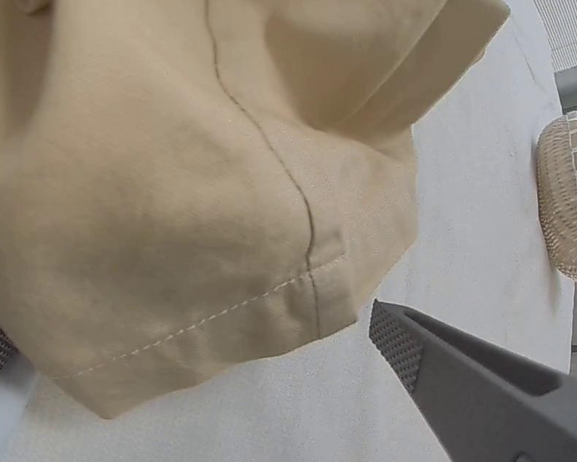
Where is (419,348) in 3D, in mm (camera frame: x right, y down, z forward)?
(31, 28, 90)

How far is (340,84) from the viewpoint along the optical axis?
127 mm

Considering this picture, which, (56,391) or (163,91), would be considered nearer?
(163,91)

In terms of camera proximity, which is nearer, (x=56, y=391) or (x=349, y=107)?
(x=56, y=391)

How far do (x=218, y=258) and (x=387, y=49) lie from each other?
0.316 feet

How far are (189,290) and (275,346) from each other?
33 millimetres

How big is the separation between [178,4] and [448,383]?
0.305 feet

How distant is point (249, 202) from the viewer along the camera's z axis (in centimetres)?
7.2

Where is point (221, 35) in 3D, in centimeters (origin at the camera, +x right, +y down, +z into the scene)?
(-1.4, -4.5, 7.9)

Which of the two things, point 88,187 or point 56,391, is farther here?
point 56,391

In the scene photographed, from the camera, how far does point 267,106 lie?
0.315ft

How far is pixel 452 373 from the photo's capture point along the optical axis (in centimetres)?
7.7

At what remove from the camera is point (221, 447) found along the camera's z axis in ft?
0.457

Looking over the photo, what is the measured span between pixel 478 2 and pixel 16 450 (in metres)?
0.218

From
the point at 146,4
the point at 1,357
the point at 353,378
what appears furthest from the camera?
the point at 353,378

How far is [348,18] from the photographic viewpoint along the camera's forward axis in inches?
4.24

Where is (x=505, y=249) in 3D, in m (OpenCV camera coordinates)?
(0.236, 0.029, 0.407)

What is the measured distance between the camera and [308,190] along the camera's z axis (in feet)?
0.286

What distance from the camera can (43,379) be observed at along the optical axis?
9.4 cm

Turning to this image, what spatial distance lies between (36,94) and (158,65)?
0.020 metres

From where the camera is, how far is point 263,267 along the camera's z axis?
0.083m

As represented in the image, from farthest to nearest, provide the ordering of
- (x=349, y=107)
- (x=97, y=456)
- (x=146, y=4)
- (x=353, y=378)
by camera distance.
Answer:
(x=353, y=378)
(x=349, y=107)
(x=97, y=456)
(x=146, y=4)
